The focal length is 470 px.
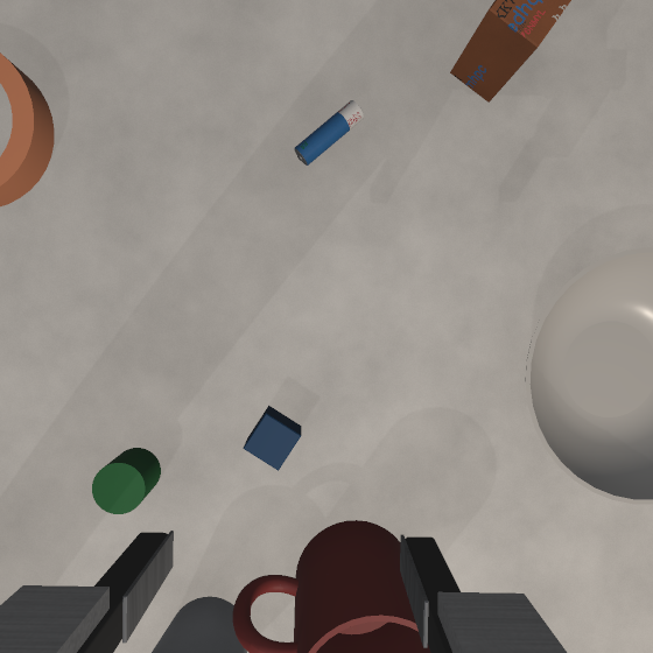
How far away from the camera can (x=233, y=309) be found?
1.069 feet

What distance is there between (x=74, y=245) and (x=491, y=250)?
286mm

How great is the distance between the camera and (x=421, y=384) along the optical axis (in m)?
0.334

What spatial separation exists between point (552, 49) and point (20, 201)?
37.8 cm

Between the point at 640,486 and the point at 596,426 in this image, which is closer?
the point at 640,486

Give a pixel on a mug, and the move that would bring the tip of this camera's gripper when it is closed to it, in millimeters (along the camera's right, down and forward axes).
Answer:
[339, 597], offset (19, 74, 103)

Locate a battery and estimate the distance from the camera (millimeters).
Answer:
(329, 132), 311 millimeters

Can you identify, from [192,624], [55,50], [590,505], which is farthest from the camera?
[590,505]

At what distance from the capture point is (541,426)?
30.4 centimetres

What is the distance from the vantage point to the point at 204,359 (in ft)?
1.069

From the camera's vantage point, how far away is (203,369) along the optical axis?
32.6 cm

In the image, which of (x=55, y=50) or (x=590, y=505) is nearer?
(x=55, y=50)

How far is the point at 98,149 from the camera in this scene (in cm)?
31.8

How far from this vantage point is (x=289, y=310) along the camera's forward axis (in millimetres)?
328

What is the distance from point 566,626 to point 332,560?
195 millimetres

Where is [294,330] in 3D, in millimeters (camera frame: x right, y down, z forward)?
(-22, 3, 328)

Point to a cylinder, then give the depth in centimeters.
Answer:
(126, 481), 29.3 centimeters

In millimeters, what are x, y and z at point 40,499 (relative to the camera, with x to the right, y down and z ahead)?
(-195, 118, 323)

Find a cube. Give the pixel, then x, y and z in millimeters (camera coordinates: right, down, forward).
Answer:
(273, 437), at (-34, 71, 303)

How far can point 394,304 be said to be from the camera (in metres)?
0.331

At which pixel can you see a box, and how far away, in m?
[505,42], 0.272 m

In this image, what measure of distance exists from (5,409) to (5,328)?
55 millimetres
